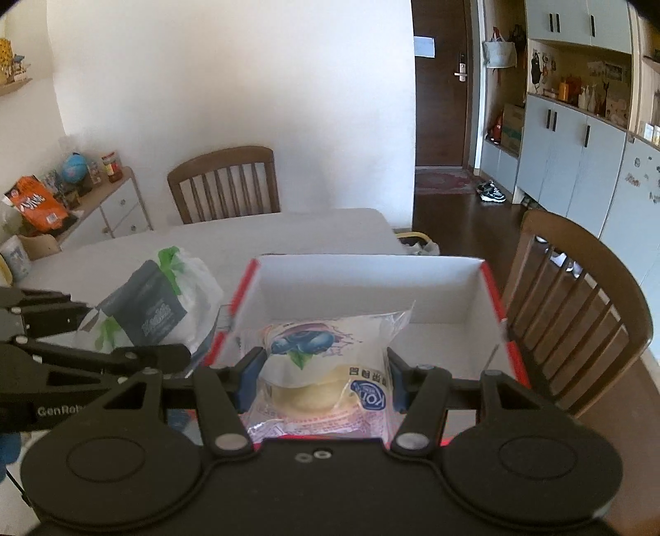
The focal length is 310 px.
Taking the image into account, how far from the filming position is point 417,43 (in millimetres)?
2020

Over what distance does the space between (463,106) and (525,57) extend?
0.94 metres

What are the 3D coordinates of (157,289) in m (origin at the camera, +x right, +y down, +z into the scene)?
(-0.099, 0.005, 0.163)

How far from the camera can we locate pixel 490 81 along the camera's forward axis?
2053mm

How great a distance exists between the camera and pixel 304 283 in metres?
0.37

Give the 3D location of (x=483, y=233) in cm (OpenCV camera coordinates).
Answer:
(111.6, -33.1, 192.4)

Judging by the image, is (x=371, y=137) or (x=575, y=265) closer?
(x=371, y=137)

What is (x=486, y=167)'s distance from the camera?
2.52 meters

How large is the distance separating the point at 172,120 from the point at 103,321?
49.19 inches

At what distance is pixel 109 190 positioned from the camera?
1.03 metres

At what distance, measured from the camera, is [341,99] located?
106.2 cm

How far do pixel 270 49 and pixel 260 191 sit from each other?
61.0 centimetres

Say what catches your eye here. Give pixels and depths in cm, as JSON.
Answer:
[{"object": "blueberry bread bag", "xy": [326, 363], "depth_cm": 11.3}, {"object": "red box", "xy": [491, 289], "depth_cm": 28.8}]

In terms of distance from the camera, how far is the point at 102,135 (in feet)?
3.35

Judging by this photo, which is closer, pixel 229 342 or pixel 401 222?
pixel 229 342

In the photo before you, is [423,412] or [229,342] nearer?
[423,412]

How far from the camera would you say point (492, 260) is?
1698 millimetres

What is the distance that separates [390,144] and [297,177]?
42.7 cm
